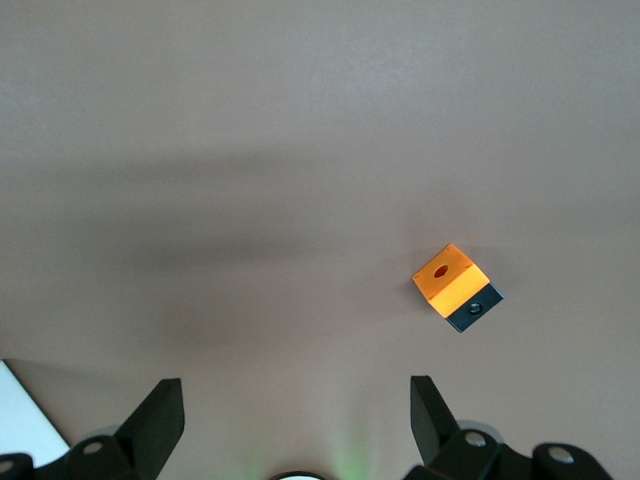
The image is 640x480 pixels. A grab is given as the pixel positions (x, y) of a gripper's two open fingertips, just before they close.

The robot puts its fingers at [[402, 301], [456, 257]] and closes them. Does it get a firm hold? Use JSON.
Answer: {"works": false, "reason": "finger_hits_object"}

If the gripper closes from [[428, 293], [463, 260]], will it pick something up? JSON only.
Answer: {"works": false, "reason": "too_narrow"}

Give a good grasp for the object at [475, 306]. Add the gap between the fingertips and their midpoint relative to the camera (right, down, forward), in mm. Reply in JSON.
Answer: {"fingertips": [[430, 311], [485, 265]], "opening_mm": 90, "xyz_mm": [172, 61, 493]}

